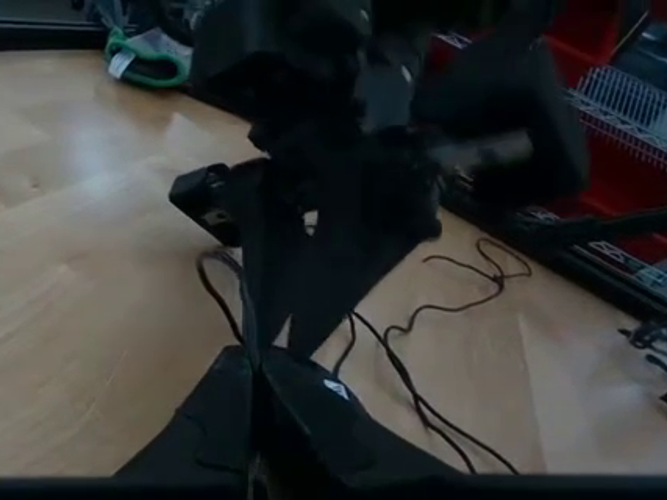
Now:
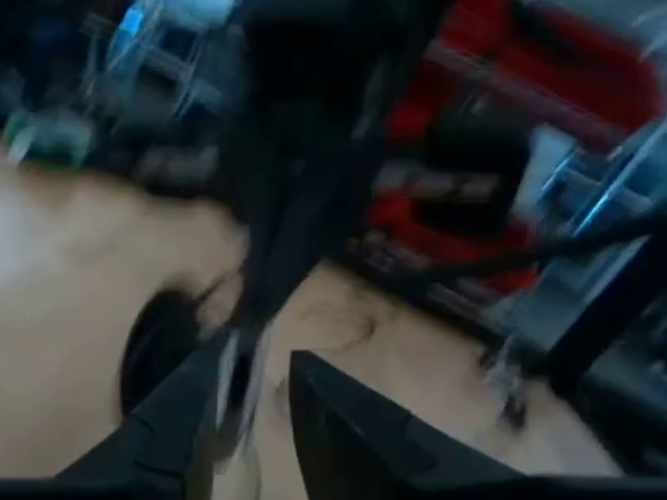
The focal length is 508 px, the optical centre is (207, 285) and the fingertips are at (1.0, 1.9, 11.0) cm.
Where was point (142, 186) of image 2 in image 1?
[239, 115]
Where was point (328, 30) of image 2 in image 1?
out of view
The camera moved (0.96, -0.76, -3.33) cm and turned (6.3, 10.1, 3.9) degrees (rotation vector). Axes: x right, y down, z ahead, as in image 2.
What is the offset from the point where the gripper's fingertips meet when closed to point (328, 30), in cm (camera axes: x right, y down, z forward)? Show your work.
In image 1: out of view, so can't triangulate
Depth ≈ 19.8 cm
Right of the camera = (x - centre x) * depth / focal length = (328 - 207) * 19.8 / 508 = 4.7 cm
Down from the camera = (y - centre y) * depth / focal length = (30 - 285) * 19.8 / 508 = -9.9 cm
From the fingertips = (right, down, depth) - fingertips = (4.7, -9.9, 19.8) - (1.0, 1.9, 11.0) = (3.7, -11.8, 8.8) cm
Between the fingers? no
